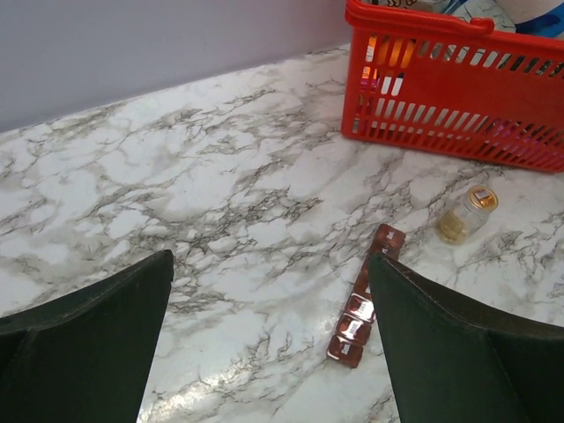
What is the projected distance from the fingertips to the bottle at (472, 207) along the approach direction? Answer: about 0.207 m
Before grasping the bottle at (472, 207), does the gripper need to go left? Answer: no
